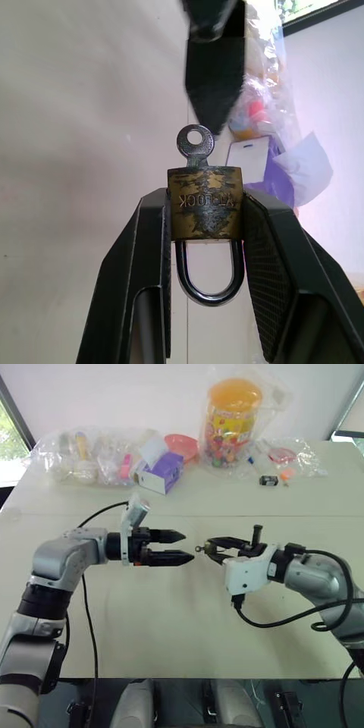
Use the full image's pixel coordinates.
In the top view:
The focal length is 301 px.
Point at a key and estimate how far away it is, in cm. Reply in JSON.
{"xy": [195, 145], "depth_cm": 10.5}
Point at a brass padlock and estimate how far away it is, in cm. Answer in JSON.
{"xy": [204, 203], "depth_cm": 9.2}
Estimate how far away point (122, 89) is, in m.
0.268
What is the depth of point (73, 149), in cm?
20.5
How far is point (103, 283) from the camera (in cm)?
6.2
